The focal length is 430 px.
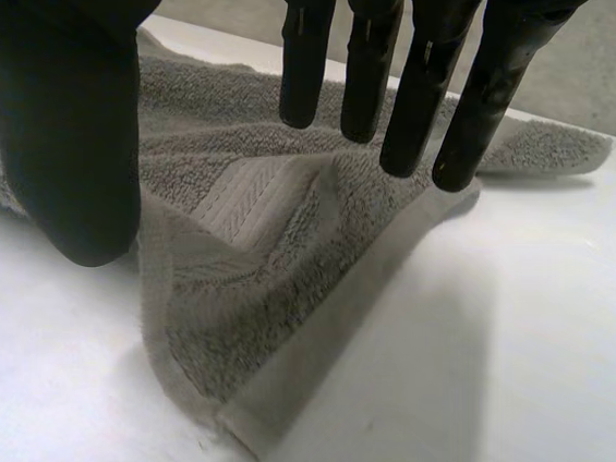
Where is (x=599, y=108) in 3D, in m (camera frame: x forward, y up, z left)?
(0.535, 0.152, -0.360)

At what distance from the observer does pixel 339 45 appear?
2.114ft

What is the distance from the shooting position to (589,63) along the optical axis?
521 millimetres

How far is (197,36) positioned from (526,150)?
0.527m

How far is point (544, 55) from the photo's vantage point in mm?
537

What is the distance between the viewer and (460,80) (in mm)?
587

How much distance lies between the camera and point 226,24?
2.329 feet

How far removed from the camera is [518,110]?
57.3 cm

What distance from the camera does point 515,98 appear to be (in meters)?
0.569

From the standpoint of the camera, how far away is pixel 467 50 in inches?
22.43

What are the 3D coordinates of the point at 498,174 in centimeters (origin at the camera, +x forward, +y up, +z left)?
(41.8, 5.4, -18.4)

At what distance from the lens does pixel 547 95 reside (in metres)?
0.552

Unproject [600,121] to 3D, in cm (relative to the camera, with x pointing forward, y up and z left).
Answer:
(54.0, 13.7, -36.5)
